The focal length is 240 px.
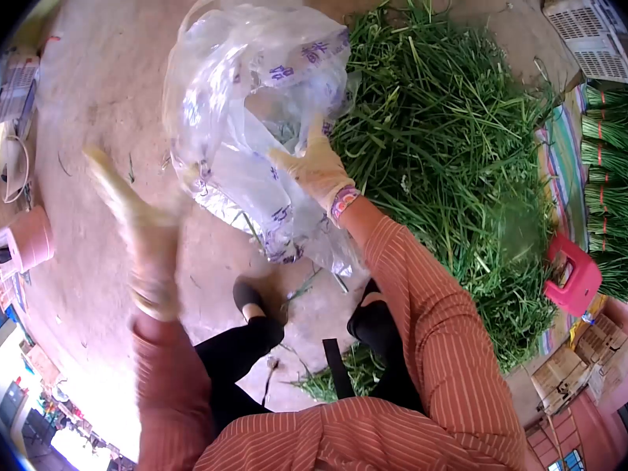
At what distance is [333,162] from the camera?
0.321 metres

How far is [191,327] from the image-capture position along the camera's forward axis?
2.627 ft

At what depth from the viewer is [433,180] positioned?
20.98 inches

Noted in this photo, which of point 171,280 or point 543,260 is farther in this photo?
point 543,260

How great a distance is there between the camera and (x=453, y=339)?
0.201m

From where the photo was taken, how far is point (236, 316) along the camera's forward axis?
30.08 inches

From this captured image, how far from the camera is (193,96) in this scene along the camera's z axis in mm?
197

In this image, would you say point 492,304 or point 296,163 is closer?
point 296,163

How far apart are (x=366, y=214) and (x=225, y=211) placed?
39.2 cm

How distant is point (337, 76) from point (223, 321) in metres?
0.805

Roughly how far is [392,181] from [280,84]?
0.354m

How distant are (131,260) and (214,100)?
175 mm

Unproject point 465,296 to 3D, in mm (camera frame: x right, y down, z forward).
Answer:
(183, 74, 243)

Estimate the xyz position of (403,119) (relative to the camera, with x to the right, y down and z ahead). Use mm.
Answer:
(195, -260, 463)

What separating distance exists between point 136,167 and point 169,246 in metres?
0.639

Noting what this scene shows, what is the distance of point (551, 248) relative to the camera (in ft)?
1.824

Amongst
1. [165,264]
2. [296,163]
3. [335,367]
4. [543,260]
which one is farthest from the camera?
[543,260]

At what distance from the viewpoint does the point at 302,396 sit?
0.916m

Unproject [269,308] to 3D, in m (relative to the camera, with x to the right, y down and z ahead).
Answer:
(-0.137, 0.221, 0.706)

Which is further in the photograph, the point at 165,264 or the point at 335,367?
the point at 335,367

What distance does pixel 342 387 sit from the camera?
1.145 ft

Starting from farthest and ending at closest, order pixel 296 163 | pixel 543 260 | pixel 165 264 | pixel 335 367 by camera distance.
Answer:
1. pixel 543 260
2. pixel 335 367
3. pixel 296 163
4. pixel 165 264

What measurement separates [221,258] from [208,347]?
293 millimetres
